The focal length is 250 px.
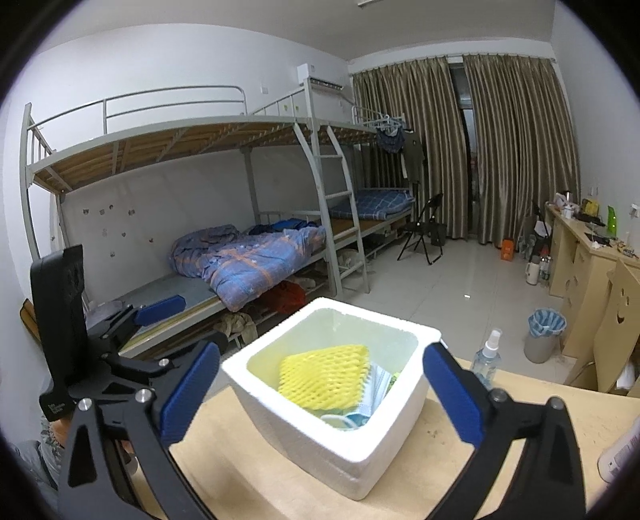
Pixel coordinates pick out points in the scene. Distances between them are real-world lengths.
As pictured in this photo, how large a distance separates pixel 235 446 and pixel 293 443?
0.163 metres

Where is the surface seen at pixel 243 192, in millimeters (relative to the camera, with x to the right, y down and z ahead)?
(-781, -817, 2341)

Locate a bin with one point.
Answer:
(544, 332)

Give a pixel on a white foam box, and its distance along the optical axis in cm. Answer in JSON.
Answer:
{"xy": [320, 436], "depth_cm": 14.8}

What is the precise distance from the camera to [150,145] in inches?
43.52

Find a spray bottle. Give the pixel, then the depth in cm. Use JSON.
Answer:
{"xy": [486, 360], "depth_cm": 26.6}

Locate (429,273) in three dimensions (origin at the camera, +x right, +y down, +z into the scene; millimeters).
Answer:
(1114, 20, 2302)

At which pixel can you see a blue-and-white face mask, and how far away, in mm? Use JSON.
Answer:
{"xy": [374, 394], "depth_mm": 199}

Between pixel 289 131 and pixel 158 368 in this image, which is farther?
pixel 289 131

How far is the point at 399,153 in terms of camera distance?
2959mm

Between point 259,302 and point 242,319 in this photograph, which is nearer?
point 242,319

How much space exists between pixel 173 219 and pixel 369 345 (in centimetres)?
212.5

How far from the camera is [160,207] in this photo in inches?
68.15

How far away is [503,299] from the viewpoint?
5.445 feet

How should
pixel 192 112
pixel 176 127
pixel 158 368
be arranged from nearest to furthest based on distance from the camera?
pixel 158 368
pixel 176 127
pixel 192 112

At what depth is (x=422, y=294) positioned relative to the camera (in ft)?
6.481

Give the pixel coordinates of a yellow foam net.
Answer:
(320, 380)

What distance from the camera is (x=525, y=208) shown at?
2.202 metres

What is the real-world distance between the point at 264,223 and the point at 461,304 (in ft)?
6.797

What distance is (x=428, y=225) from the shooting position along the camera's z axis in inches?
102.62

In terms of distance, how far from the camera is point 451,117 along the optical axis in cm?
248.6

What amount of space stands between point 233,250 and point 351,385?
1369 millimetres
